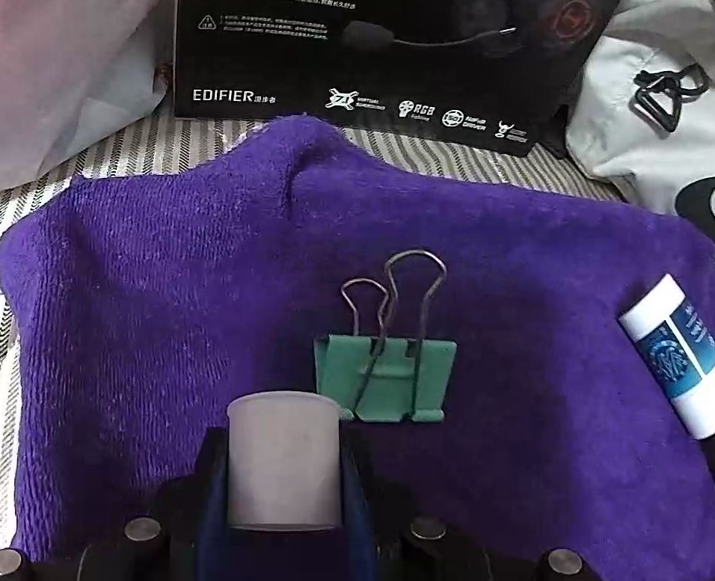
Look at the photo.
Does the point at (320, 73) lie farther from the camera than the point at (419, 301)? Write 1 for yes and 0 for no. 1
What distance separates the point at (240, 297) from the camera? 14.2 cm
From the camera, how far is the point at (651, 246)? 21.9 cm
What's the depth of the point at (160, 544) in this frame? 6.5 cm
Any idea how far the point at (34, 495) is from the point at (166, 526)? 3.6 cm
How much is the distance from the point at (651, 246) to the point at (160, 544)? 26.1 cm
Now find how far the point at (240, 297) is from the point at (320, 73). 12.1 cm
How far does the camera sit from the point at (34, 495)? 7.4 cm
